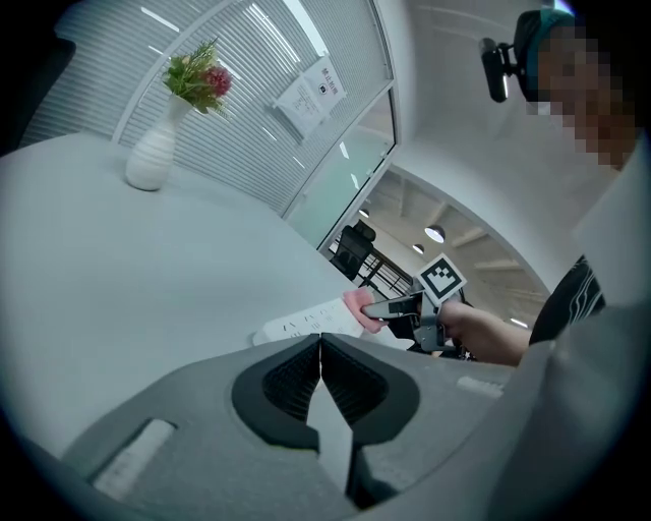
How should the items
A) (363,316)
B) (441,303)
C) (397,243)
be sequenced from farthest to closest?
(397,243) > (363,316) > (441,303)

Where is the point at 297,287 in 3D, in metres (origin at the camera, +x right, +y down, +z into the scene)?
(-0.060, 0.066, 0.329)

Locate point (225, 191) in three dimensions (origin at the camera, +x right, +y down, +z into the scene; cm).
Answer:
(-45.5, -30.2, 59.7)

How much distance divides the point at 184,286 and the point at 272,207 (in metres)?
1.070

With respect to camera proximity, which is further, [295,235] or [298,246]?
[295,235]

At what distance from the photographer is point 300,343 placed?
0.090m

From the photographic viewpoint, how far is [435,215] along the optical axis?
136.83 inches

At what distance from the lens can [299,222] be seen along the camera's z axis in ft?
6.534

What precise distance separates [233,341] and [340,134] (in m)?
1.524

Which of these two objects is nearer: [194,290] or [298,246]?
[194,290]

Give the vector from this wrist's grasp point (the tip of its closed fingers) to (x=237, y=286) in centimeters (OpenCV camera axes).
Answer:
(-14.0, -1.0, 10.1)

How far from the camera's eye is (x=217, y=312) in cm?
15.1

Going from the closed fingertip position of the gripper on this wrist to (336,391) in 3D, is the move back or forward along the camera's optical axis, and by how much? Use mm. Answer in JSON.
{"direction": "back", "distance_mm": 27}

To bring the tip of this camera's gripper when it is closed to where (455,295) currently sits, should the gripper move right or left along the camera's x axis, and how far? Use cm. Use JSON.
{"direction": "right", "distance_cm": 21.7}

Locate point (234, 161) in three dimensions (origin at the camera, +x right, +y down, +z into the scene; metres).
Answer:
(-0.495, -0.530, 0.686)

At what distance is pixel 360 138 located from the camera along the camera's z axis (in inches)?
70.52

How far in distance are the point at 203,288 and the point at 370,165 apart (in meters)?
2.431

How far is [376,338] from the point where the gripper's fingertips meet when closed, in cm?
31.6

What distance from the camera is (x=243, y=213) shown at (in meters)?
0.519

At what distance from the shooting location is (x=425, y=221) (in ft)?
12.653

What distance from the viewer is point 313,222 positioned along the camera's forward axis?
2.031m

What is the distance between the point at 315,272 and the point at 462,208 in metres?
2.265

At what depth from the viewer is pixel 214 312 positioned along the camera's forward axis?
14.8 cm

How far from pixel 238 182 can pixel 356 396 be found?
3.373 ft

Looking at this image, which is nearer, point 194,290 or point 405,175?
point 194,290

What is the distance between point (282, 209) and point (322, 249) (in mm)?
1043

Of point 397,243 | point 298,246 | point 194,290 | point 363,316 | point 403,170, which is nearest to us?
point 194,290
